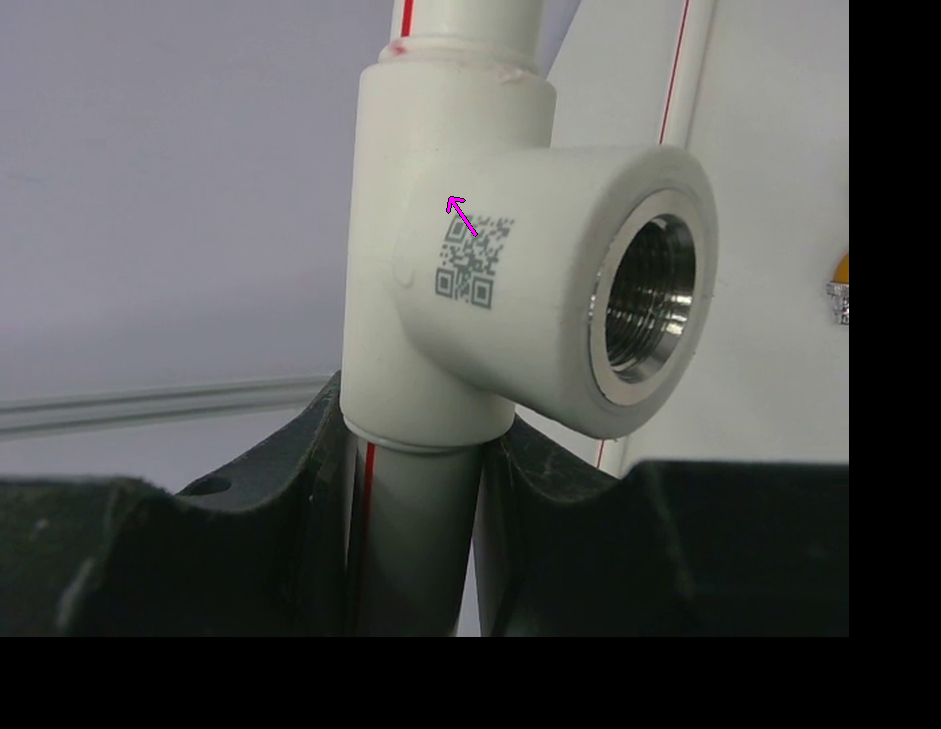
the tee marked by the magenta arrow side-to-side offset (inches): right 0.3
